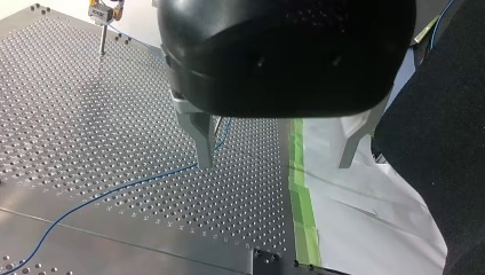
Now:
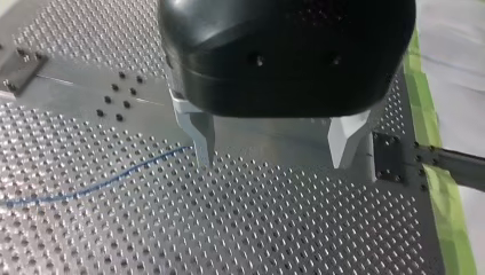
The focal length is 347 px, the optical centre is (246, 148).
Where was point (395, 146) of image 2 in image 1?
[275, 263]
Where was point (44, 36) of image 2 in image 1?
out of view
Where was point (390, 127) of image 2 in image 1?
[272, 244]
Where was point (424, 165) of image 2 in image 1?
out of view
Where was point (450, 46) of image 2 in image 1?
[332, 165]
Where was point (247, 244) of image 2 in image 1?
out of view
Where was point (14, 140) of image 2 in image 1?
out of view
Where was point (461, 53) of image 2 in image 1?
[342, 171]
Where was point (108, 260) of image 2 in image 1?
out of view
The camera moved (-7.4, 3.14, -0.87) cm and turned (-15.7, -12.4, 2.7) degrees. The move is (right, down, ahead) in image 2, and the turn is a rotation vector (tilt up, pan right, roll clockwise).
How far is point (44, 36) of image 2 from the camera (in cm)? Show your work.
In image 1: out of view, so can't triangulate
Depth: about 62.0 cm
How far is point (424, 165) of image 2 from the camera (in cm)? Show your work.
In image 1: out of view, so can't triangulate
Depth: about 59.5 cm
